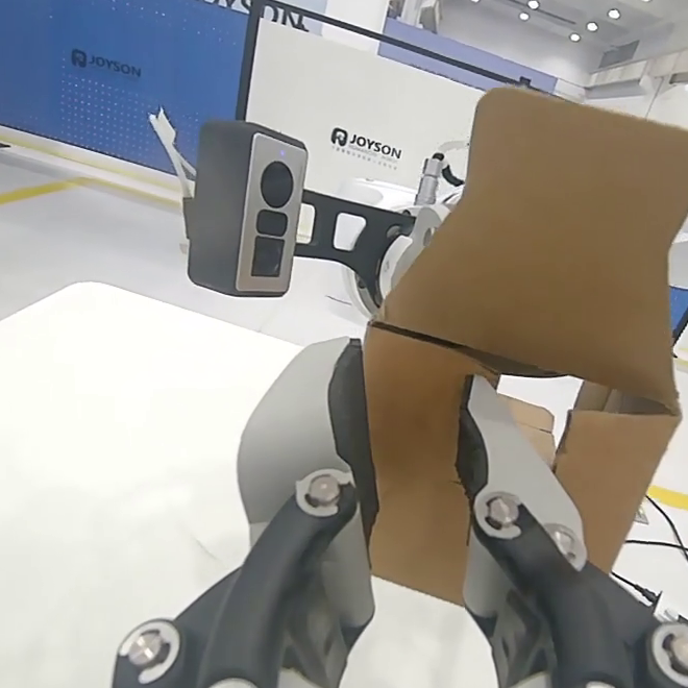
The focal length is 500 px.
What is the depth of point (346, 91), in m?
2.649
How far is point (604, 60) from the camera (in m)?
5.770
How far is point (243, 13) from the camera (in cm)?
248.9
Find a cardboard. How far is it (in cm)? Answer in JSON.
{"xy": [543, 274], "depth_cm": 9.9}
